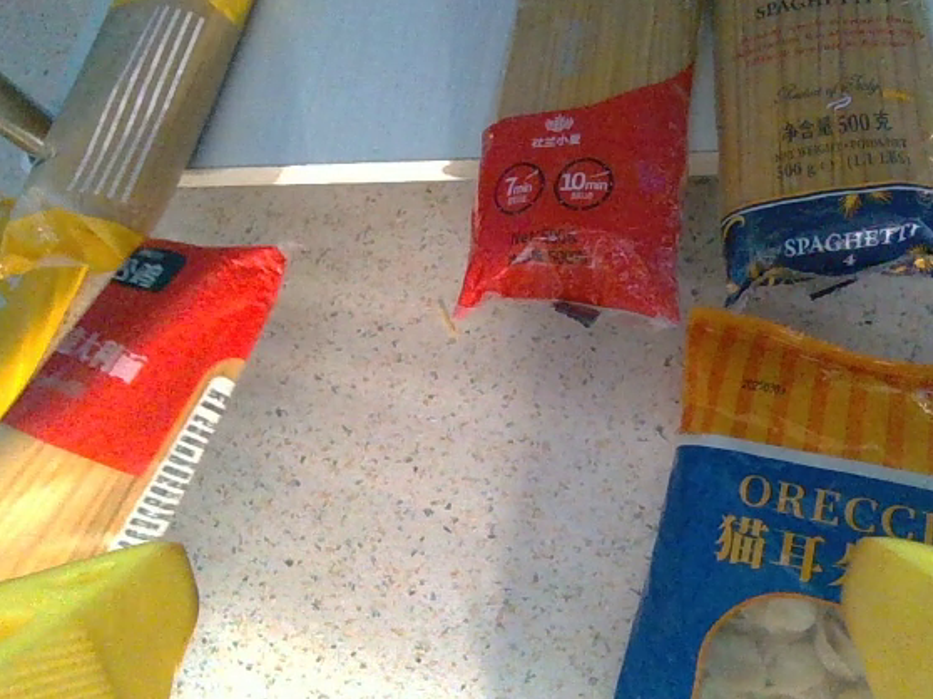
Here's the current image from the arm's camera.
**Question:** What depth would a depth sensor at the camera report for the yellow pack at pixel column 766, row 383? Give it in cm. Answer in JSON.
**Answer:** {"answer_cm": 24.9}

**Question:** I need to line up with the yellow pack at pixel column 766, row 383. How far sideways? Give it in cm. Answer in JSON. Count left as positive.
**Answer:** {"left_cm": -9.7}

